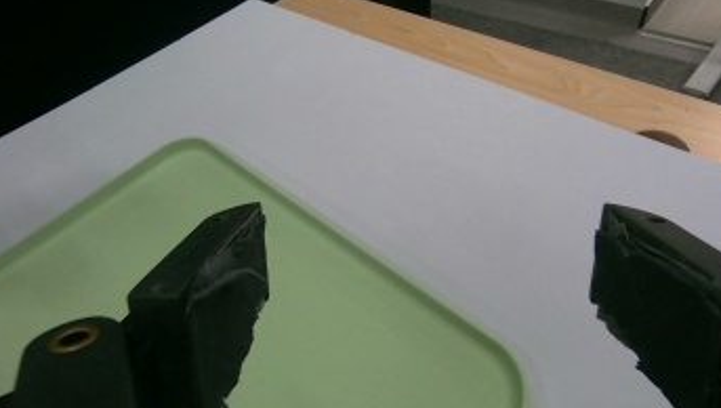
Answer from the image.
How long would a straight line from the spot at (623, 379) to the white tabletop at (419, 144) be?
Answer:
23.6 cm
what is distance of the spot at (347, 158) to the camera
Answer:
40.4 cm
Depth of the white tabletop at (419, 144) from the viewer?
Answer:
39.9 cm
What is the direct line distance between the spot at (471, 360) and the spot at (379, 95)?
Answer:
27.8 cm
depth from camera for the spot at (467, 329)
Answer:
27.3 cm
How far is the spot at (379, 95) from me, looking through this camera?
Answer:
45.4 cm
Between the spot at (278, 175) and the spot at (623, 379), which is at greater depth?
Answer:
The spot at (278, 175)
